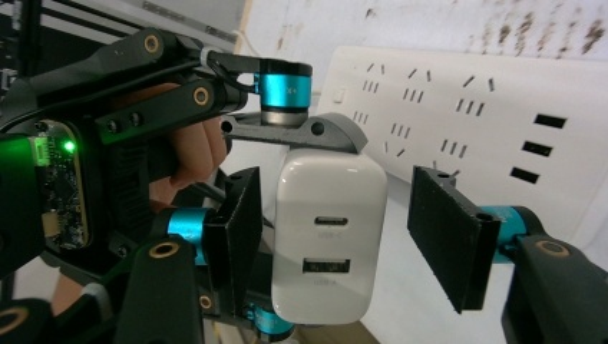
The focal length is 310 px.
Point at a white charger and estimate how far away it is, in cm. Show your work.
Position in the image: (331, 182)
Endpoints: (276, 234), (379, 240)
Size in pixels = √((379 - 276)² + (240 - 234)²) = 103 px
Actual size ≈ 2.2 cm
Distance from the camera = focal length · actual size / size in pixels = 310 · 2.2 / 103 = 6.6 cm
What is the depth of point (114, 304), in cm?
7.4
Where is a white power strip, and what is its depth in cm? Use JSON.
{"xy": [495, 118], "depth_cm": 16.8}
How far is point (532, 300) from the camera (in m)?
0.068
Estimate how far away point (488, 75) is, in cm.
17.4
